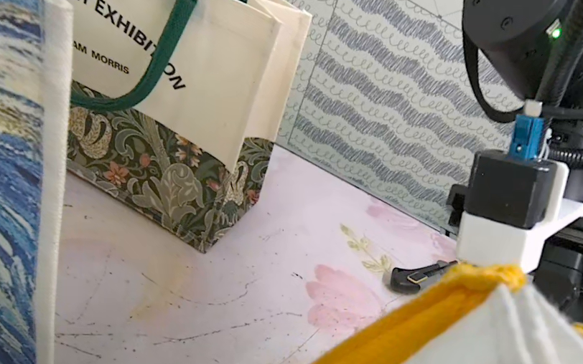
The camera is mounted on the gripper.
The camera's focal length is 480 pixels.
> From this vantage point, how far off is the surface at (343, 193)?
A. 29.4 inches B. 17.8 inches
A
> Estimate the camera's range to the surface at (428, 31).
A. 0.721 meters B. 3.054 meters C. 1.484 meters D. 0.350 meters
A
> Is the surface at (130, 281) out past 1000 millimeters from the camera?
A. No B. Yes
A
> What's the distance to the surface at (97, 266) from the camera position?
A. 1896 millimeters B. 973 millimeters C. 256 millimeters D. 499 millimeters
D
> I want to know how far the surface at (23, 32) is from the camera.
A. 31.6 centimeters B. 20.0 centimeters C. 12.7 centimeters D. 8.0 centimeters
B
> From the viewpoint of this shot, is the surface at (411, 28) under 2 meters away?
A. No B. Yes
B
